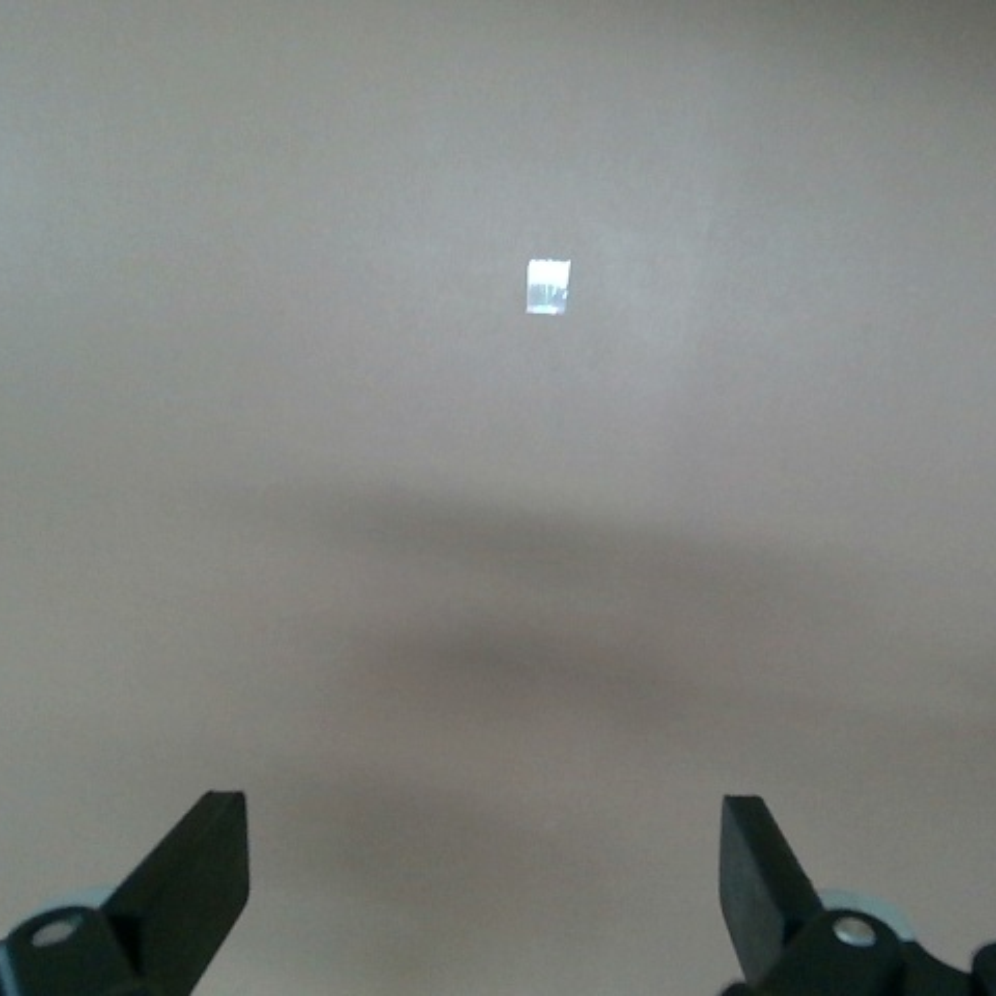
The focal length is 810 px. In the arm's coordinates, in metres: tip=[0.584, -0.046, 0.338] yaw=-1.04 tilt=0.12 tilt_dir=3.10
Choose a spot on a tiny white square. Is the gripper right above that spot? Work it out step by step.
Tiny white square: at (546, 274)
Spot straight below the gripper: (558, 500)
Gap right in the image: about -0.004 m
Gap up in the image: about 0.137 m
Image right, in the arm's axes = (cos(yaw), sin(yaw)) = (cos(-1.04), sin(-1.04)) = (0.506, -0.862)
Image up, in the arm's axes = (-sin(yaw), cos(yaw)) = (0.862, 0.506)
Move = gap right * image right + gap up * image up = -0.004 * (0.506, -0.862) + 0.137 * (0.862, 0.506) = (0.116, 0.073) m
New position = tip + move = (0.584, -0.046) + (0.116, 0.073) = (0.700, 0.027) m
Length of the move = sqrt(0.116^2 + 0.073^2) = 0.137 m
Lined up (within 0.02 m)? 0.137 >= 0.02, so no
